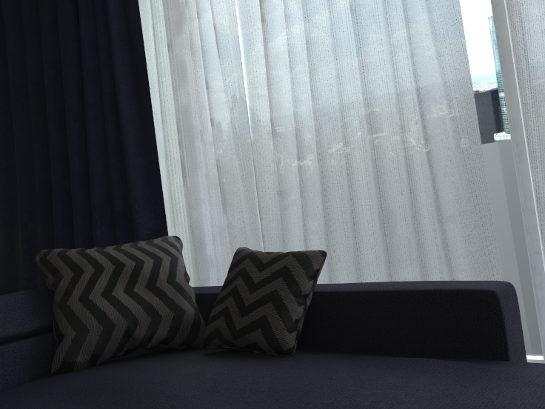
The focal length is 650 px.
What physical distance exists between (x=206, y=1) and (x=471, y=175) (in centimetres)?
164

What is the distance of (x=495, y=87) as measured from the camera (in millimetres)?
2646

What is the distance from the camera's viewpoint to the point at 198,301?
2.62m

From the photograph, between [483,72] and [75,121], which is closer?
[483,72]

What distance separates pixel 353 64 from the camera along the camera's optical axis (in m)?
2.93

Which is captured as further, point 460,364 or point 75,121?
point 75,121

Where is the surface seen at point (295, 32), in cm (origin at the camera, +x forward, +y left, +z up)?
(306, -11, 81)

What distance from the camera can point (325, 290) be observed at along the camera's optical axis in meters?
2.30

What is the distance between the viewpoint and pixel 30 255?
13.8ft

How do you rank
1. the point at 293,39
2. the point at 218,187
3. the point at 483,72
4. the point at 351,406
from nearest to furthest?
the point at 351,406 → the point at 483,72 → the point at 293,39 → the point at 218,187

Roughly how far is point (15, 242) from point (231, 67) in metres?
2.07

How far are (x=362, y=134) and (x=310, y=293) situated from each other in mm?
952

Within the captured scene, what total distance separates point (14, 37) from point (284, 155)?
223 cm

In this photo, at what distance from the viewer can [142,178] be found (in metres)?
3.60

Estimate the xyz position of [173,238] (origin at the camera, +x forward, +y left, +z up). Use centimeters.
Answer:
(274, 41, -14)

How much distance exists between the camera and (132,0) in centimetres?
356

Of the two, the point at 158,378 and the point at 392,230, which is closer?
the point at 158,378

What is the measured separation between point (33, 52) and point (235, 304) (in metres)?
2.60

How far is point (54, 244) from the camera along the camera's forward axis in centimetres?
411

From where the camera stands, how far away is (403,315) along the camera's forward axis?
6.96ft

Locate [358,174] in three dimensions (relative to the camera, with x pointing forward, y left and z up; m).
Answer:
(2.92, -0.38, 0.13)

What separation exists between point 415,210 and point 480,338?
846 millimetres

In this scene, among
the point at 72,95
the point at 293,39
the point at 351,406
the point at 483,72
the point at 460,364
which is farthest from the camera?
the point at 72,95
